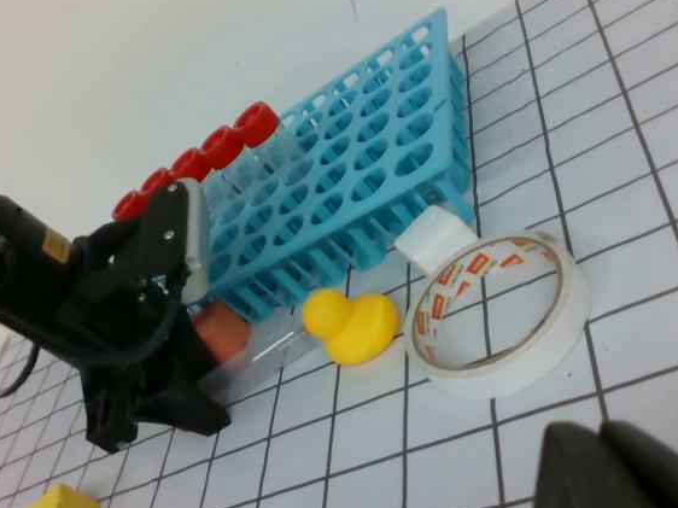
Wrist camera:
If this photo were flipped top to bottom, would the tape roll at column 497, row 375 appear to the right or left of the duck at column 357, row 327?
=> right
Looking at a see-through print of this image from the printed side, is the duck at column 357, row 327 to the right or left of the tape roll at column 497, row 375?
=> left
